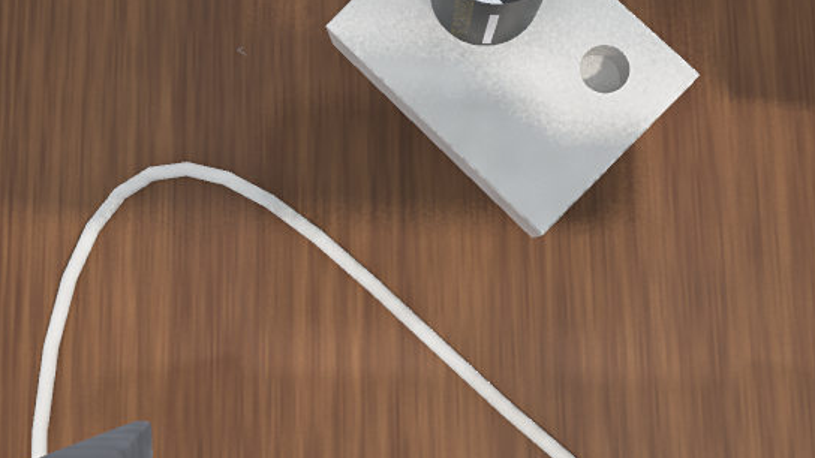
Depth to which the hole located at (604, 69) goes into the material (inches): 0.4
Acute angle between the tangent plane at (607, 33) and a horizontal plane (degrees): 0
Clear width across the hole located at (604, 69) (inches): 0.4
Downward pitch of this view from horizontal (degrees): 88
